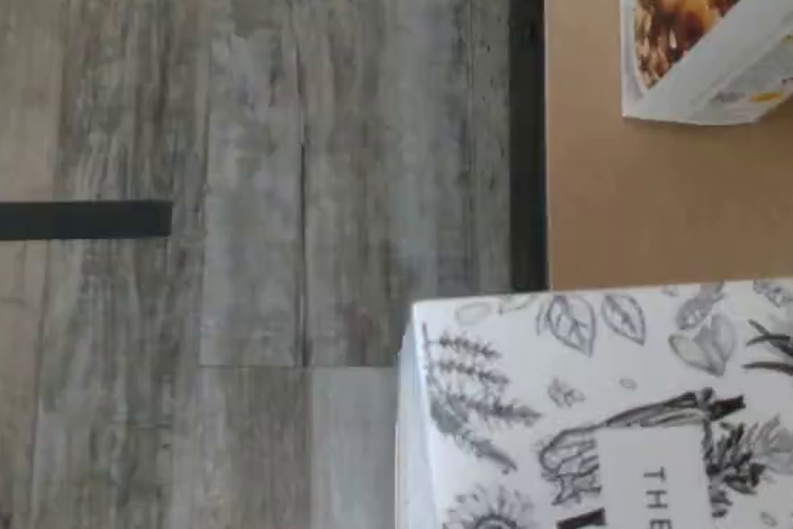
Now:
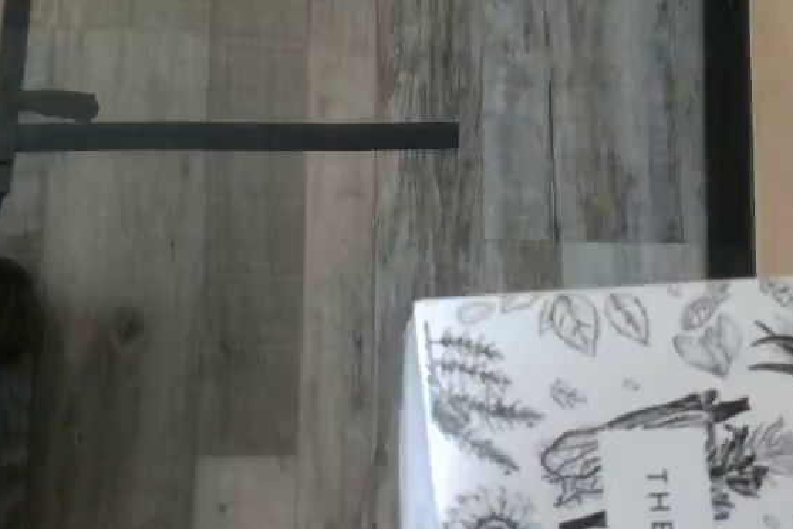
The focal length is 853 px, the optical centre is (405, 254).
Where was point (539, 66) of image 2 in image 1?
[289, 124]
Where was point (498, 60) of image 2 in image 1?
[231, 115]
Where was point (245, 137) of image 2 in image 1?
out of view
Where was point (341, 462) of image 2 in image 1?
out of view
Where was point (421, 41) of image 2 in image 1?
[124, 90]
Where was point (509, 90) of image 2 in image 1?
[245, 156]
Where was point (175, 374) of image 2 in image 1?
out of view
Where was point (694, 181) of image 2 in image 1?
[498, 279]
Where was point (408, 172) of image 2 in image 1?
[95, 271]
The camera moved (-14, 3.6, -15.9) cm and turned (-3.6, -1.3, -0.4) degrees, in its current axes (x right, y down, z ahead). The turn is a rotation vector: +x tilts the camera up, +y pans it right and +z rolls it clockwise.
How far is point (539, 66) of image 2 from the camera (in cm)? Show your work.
Same point in image 1: (289, 124)
Lens distortion: small
With the camera's turn undone = (289, 124) rotated by (3.6, 1.3, 0.4) degrees = (309, 68)
Shift in x = 309 − 539 = -230 px
Pixels from centre = 309 − 405 = -96 px
Depth = (focal length × move right − pixels from centre × move ahead) / shift = (853 × (-14) − (-96) × (-15.9)) / (-230) = (-11942 − 1526.4) / (-230) = -13468.4 / (-230) = 58.6 cm
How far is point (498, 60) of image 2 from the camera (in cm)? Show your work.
Same point in image 1: (231, 115)
Lens distortion: small
With the camera's turn undone = (231, 115) rotated by (3.6, 1.3, 0.4) degrees = (250, 59)
Shift in x = 250 − 498 = -248 px
Pixels from centre = 250 − 405 = -155 px
Depth = (focal length × move right − pixels from centre × move ahead) / shift = (853 × (-14) − (-155) × (-15.9)) / (-248) = (-11942 − 2464.5) / (-248) = -14406.5 / (-248) = 58.1 cm
